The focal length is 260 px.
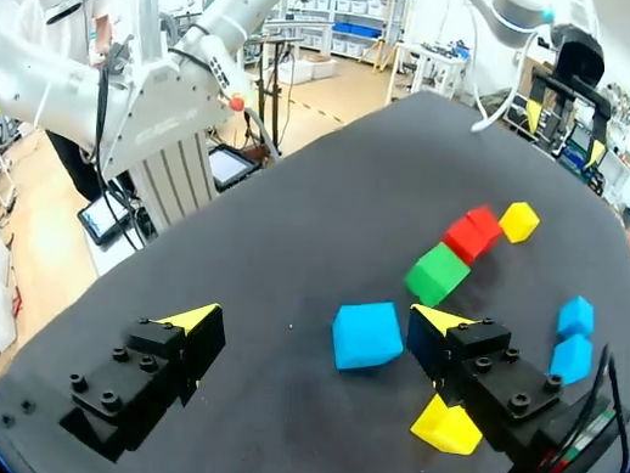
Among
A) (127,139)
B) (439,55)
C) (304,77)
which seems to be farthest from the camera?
(304,77)

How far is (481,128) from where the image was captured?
1.306ft

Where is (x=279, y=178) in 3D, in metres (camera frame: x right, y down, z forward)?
(-0.035, -0.057, 0.245)

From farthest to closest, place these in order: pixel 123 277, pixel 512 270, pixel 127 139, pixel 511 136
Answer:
pixel 511 136 → pixel 127 139 → pixel 512 270 → pixel 123 277

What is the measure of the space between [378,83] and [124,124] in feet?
10.993

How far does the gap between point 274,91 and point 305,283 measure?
53.40 inches

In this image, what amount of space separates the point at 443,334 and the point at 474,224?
0.143 m

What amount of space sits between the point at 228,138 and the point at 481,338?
198.3cm

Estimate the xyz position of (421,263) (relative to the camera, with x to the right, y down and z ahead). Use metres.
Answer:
(0.068, 0.018, 0.155)

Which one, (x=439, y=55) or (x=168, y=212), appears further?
(x=439, y=55)

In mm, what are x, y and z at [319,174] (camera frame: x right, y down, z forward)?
(4, -62, 254)

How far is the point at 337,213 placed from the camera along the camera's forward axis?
0.723ft

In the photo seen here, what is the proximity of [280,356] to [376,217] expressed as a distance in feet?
0.463

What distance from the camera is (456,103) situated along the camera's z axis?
0.492 m

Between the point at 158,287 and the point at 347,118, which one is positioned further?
the point at 347,118

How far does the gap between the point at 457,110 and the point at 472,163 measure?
251 mm

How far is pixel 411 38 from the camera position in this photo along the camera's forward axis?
2969 mm

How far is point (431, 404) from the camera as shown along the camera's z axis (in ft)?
0.376

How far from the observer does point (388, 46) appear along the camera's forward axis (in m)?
3.197

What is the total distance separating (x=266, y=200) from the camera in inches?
8.80

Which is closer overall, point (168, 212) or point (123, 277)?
point (123, 277)

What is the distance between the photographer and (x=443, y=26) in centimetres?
250.9

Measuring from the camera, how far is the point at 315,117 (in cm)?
201.6
